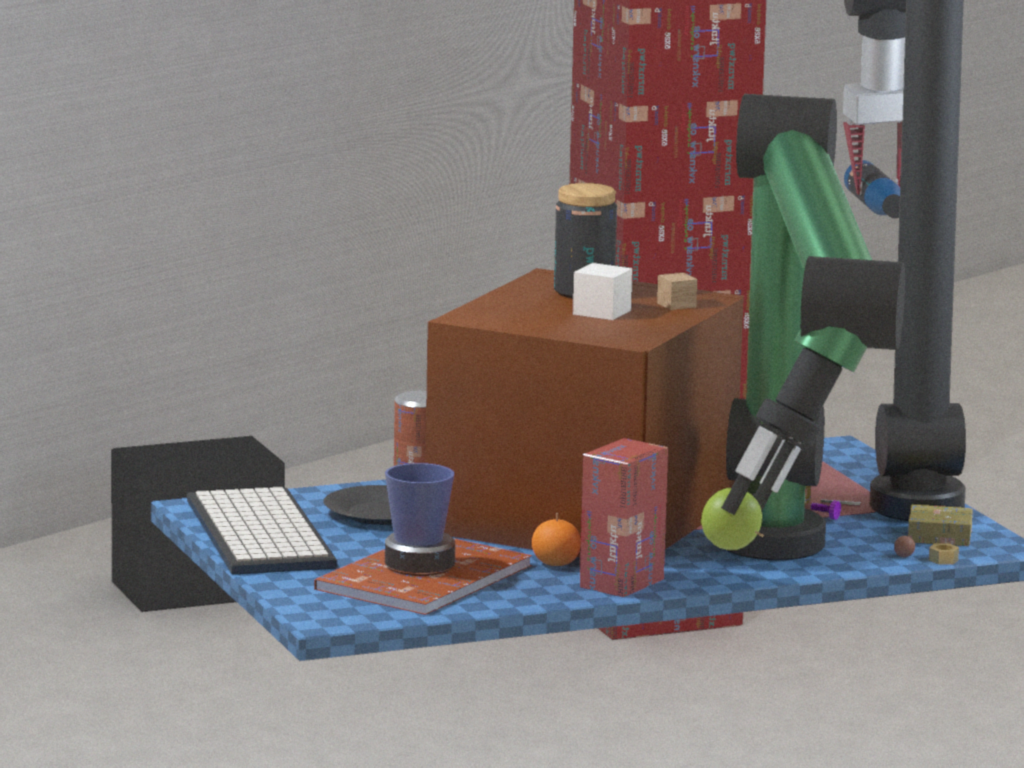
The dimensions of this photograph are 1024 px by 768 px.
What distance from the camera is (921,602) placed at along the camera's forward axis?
7.78 m

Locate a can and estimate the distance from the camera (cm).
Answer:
(420,557), 509.3 cm

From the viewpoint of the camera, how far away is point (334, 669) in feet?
24.15

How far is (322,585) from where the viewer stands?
508.2 cm

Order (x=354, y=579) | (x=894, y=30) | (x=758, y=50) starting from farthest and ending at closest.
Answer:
(x=758, y=50) → (x=894, y=30) → (x=354, y=579)

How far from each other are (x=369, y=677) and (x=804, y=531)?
86.41 inches

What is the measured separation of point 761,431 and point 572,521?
0.42 m

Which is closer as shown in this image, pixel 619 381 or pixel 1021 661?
pixel 619 381

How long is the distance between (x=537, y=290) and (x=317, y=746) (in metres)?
1.77

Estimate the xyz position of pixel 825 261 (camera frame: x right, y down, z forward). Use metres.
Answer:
(0.360, -0.141, 4.903)

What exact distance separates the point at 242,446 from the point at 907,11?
267.8cm

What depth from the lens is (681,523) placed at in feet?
17.40

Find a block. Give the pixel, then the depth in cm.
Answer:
(602, 291), 526.9 cm

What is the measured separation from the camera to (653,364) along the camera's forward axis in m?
5.15

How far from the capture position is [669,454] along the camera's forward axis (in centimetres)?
523.7

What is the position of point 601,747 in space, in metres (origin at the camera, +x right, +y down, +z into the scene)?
(0.147, 0.597, 7.017)

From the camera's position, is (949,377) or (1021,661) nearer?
(949,377)

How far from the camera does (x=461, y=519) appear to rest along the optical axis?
208.14 inches

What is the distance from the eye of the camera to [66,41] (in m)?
7.85
